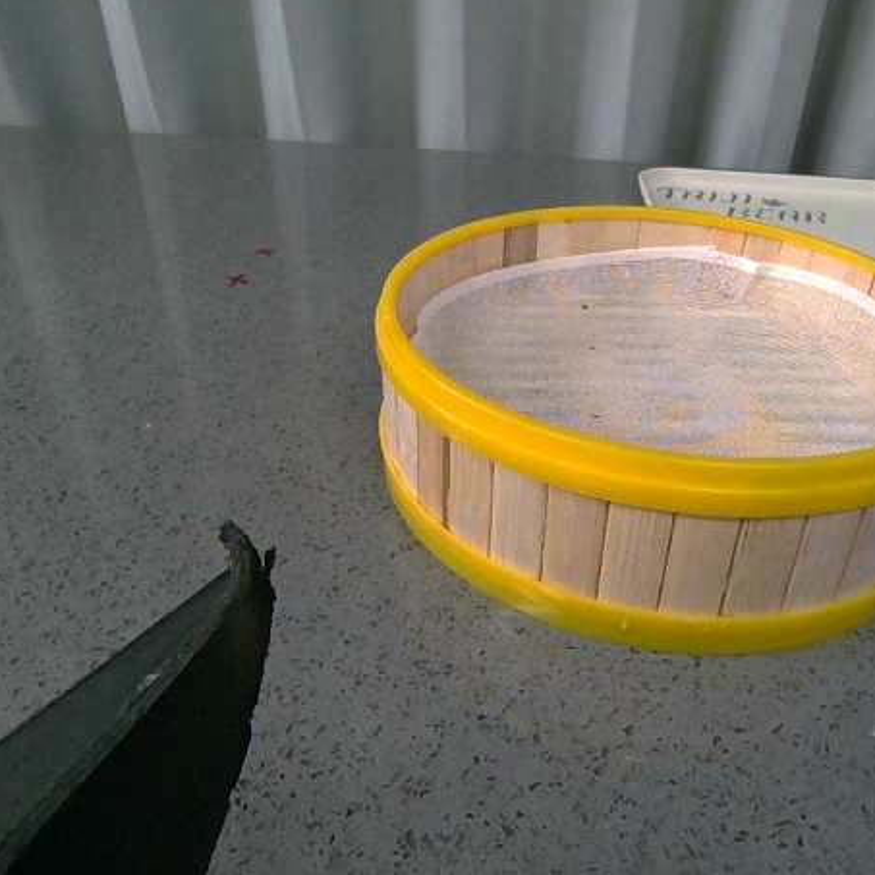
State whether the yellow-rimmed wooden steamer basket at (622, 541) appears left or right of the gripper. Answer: My answer: right.
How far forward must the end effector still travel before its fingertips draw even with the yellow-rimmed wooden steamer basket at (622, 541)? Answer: Around 3.5 inches to go.
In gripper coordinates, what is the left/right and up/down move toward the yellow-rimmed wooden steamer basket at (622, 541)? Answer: Move the gripper 0.8 inches right and 2.5 inches down.
